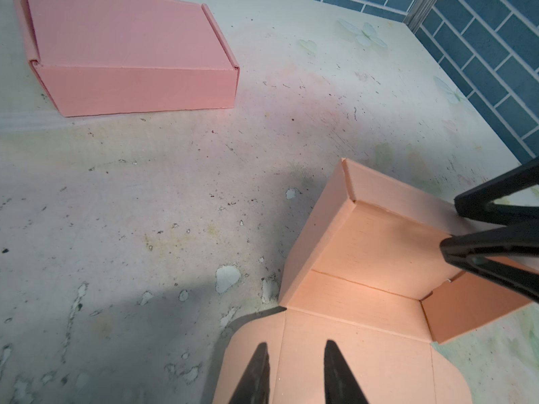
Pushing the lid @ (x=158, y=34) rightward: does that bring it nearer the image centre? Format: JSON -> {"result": "yes"}
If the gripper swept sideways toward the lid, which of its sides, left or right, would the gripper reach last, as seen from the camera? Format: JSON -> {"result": "left"}
